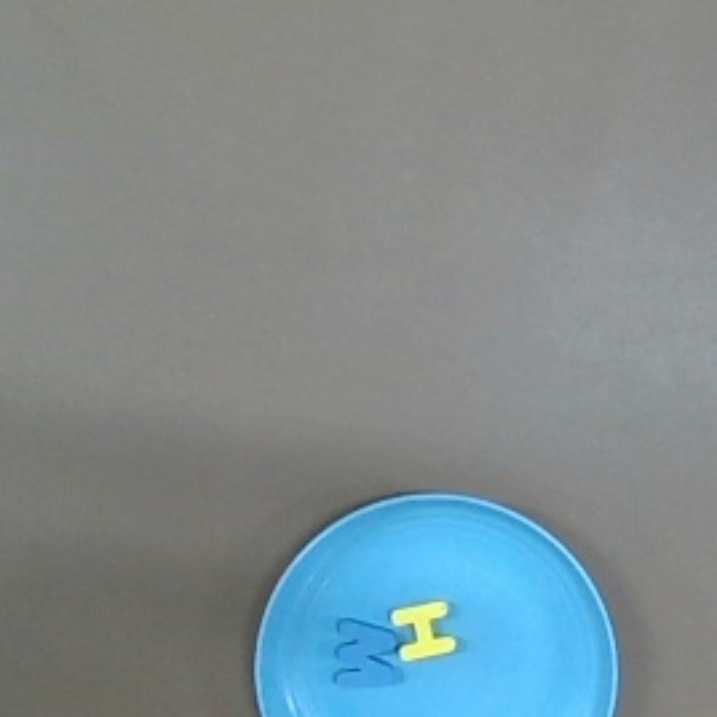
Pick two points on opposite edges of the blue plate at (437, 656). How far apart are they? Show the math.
Actual size ≈ 19.7 cm
Edges: (255, 671), (616, 671)
Size in pixels = 616 - 255 = 361 px
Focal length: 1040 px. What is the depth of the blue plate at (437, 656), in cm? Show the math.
Distance = focal length × actual size / size in pixels = 1040 × 19.7 / 361 = 56.8 cm
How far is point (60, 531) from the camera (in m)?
0.58
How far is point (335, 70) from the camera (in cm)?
55.9
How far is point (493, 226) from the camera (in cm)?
56.5
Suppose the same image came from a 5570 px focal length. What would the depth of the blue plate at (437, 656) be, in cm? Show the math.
Distance = focal length × actual size / size in pixels = 5570 × 19.7 / 361 = 304.0 cm
